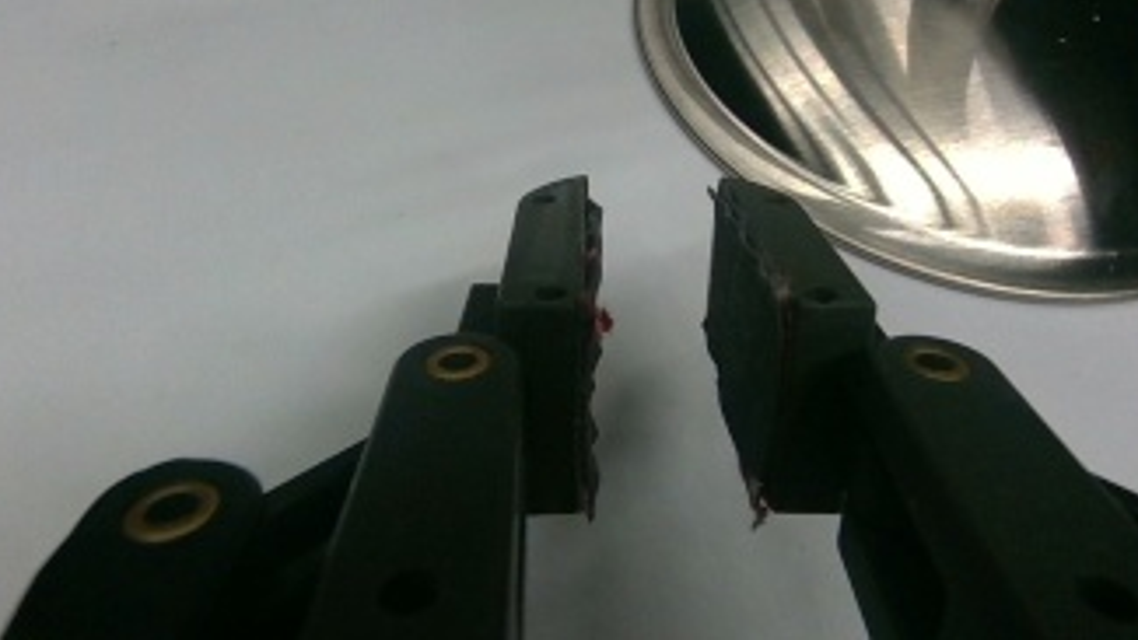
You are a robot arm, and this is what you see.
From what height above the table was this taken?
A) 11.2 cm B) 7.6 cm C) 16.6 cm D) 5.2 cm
A
